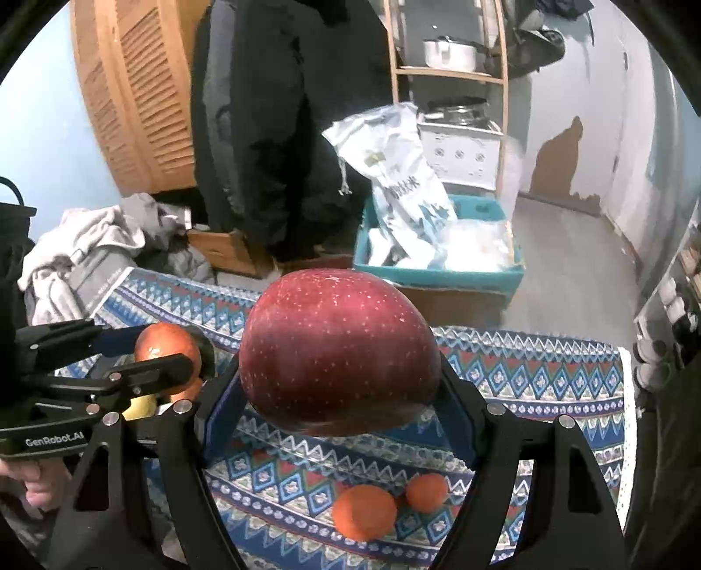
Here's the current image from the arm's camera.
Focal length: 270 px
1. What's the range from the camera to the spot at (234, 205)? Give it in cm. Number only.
67.2
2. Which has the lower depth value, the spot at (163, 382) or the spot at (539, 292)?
spot at (163, 382)
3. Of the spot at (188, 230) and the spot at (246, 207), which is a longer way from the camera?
spot at (188, 230)
